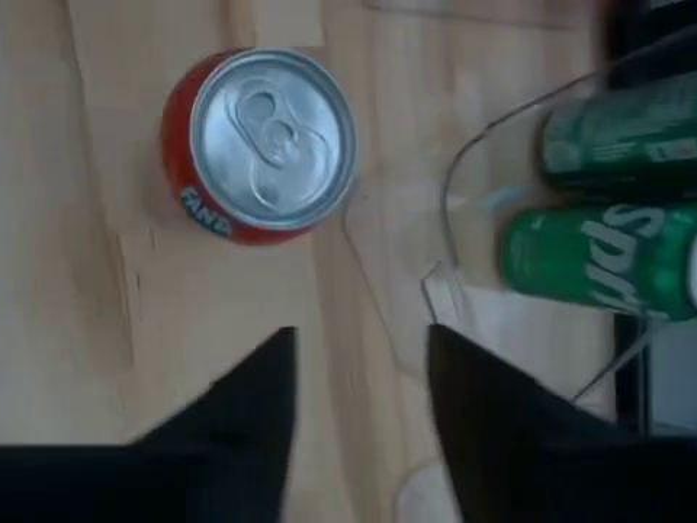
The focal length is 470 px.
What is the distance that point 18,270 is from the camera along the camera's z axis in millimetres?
209

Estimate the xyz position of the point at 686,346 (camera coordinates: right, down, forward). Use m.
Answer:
(0.315, 0.080, 0.469)

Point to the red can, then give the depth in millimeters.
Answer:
[259,146], 138 millimeters

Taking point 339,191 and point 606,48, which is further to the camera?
point 606,48

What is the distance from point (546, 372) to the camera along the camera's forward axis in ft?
1.285

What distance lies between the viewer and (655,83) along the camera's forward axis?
0.979 ft

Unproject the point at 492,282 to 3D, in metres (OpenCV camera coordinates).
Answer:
(0.105, 0.016, 0.356)

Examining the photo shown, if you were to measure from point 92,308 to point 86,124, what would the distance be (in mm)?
92

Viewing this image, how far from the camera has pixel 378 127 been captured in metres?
0.300

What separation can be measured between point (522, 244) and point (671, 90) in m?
0.117

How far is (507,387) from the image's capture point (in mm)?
75

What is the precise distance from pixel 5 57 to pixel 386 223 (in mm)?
222

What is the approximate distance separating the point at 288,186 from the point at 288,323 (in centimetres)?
14.9

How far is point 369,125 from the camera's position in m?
0.297

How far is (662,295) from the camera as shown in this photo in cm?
25.7

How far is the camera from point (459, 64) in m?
0.328

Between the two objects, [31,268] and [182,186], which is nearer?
[182,186]

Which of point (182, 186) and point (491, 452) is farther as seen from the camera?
point (182, 186)
